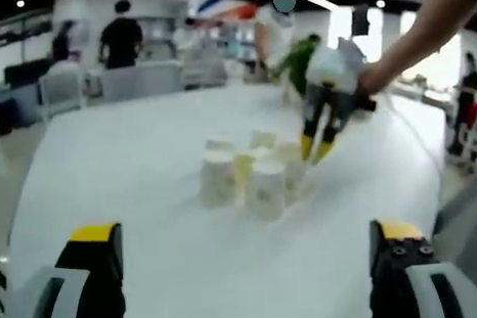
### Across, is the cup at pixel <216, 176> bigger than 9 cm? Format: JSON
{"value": false}

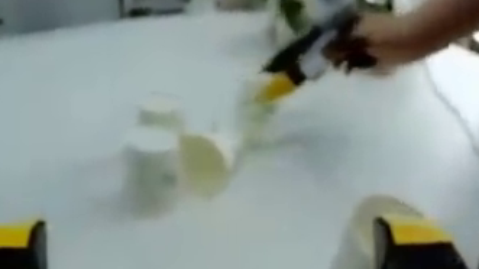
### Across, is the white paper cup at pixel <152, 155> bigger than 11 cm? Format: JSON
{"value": false}

